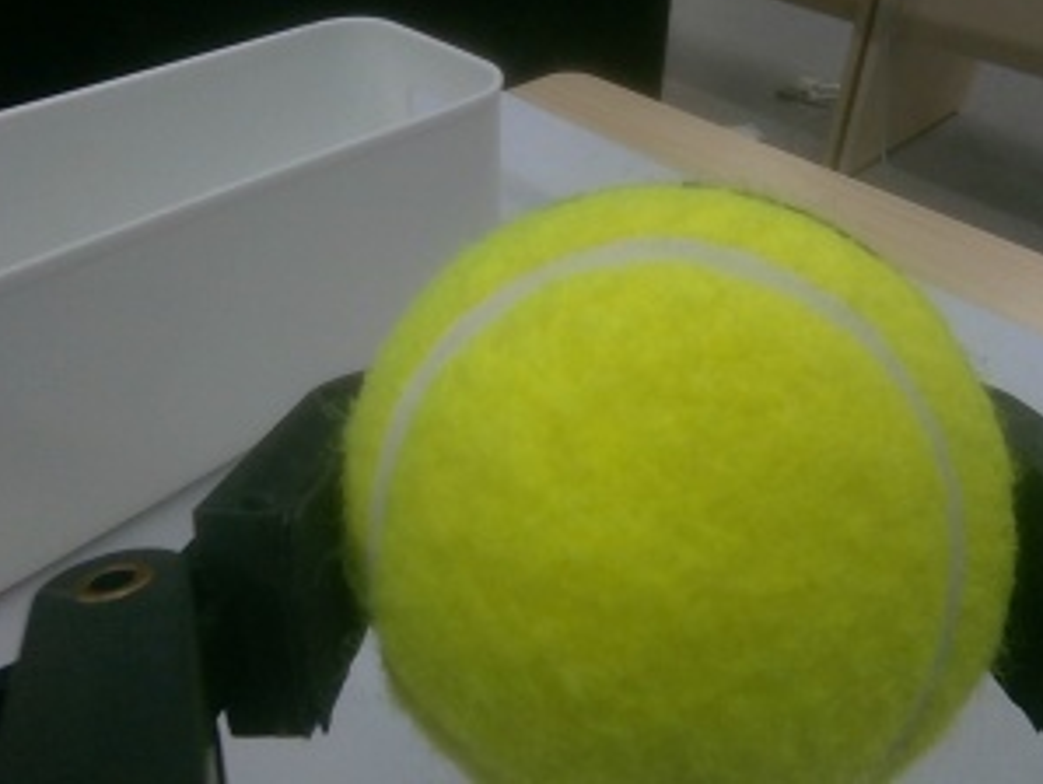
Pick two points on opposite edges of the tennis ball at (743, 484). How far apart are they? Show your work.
Actual span ≈ 6.1 cm
Edges: (344, 484), (1009, 484)
Span in the image = 1009 − 344 = 665 px
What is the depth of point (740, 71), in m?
2.165
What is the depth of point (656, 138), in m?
0.481
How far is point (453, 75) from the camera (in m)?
0.278
